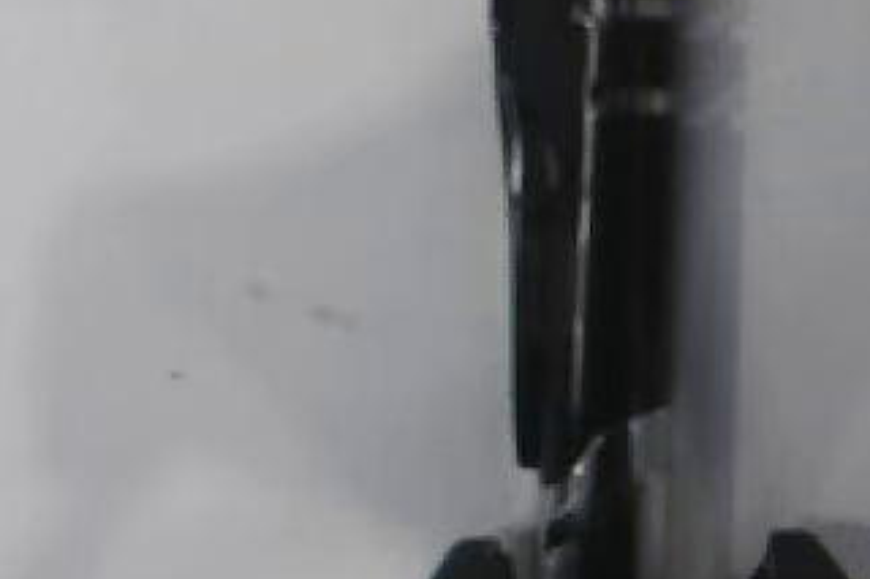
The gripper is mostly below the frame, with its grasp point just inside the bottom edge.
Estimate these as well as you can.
Estimate the sideways and vertical offset of the black pen seen at [583, 6] from the gripper's line of sight.
Answer: left: 0.3 centimetres, then up: 5.0 centimetres
what's the forward distance to the black pen seen at [583, 6] from the fingertips along the tool axis
Answer: ~0.7 centimetres
